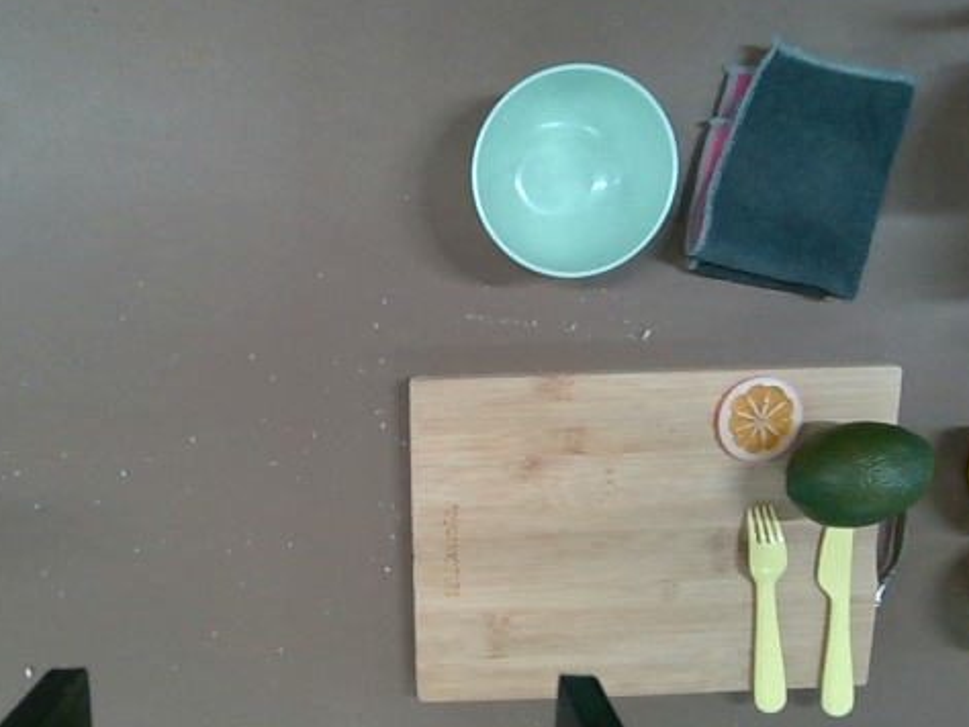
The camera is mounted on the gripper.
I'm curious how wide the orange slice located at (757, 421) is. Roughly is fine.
2 inches
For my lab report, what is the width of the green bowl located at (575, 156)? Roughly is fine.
Maybe 5 inches.
